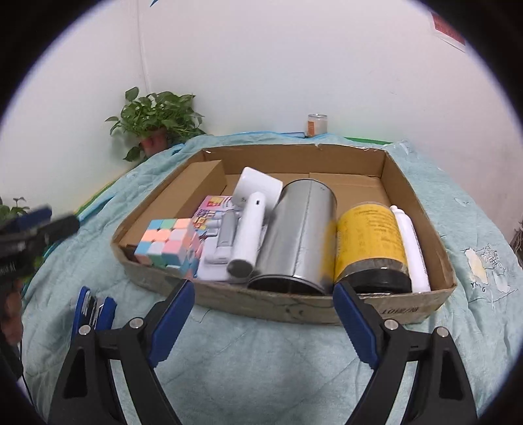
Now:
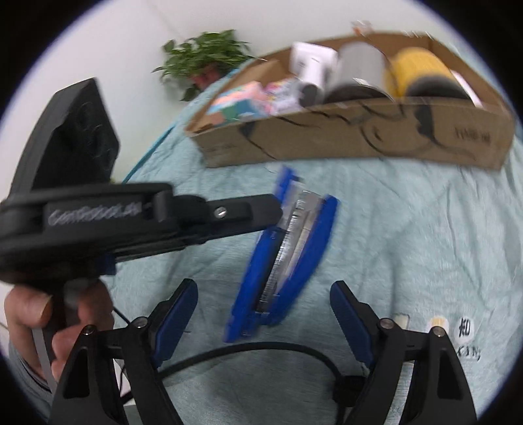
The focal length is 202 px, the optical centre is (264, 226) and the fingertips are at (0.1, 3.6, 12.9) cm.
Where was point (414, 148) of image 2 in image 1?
[338, 321]
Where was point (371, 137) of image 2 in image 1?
[296, 314]
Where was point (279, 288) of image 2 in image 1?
out of view
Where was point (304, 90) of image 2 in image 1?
[235, 263]
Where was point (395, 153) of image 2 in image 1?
[317, 323]
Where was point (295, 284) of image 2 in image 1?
out of view
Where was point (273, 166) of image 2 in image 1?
[196, 312]
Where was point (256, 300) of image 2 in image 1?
out of view
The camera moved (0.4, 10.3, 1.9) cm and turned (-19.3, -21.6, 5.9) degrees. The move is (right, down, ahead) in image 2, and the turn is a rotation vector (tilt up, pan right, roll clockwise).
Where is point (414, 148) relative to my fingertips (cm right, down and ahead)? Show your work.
In image 1: (338, 321)
Lens distortion: too large to triangulate
Estimated depth ≈ 14.3 cm
Right of the camera ≈ 14.5 cm
Down from the camera ≈ -7.5 cm
Offset = (right, down, depth) − fingertips = (14.5, -7.5, 14.3) − (0.1, 3.6, 12.9) = (14.4, -11.1, 1.4) cm
Would the fingertips close on that exact spot? no
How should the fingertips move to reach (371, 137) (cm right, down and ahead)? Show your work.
In image 1: (296, 314)
Lens distortion: too large to triangulate
Estimated depth ≈ 15.9 cm
Right of the camera ≈ 10.2 cm
Down from the camera ≈ -8.4 cm
Offset = (right, down, depth) − fingertips = (10.2, -8.4, 15.9) − (0.1, 3.6, 12.9) = (10.1, -12.0, 3.0) cm
Would the fingertips close on that exact spot? no
